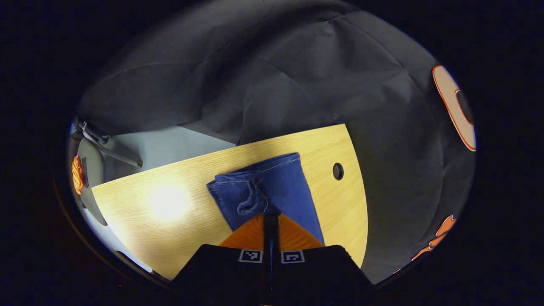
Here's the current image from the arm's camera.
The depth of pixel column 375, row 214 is 38.1 centimeters.
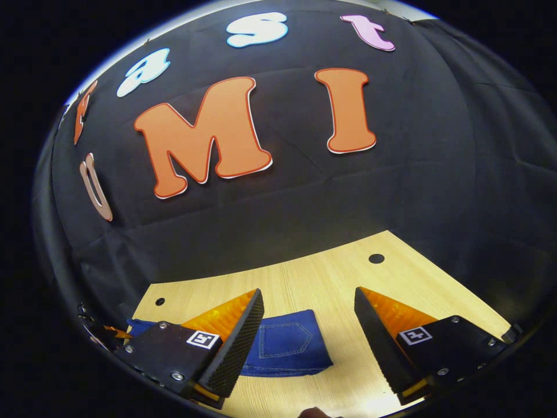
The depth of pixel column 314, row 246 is 61.0 centimeters.
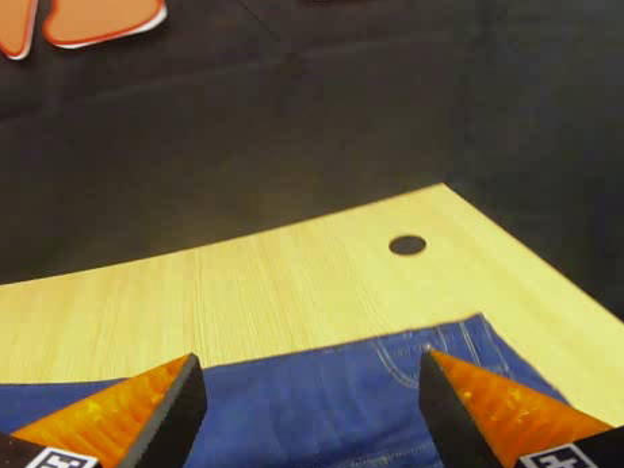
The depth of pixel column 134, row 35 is 40.1 centimeters.
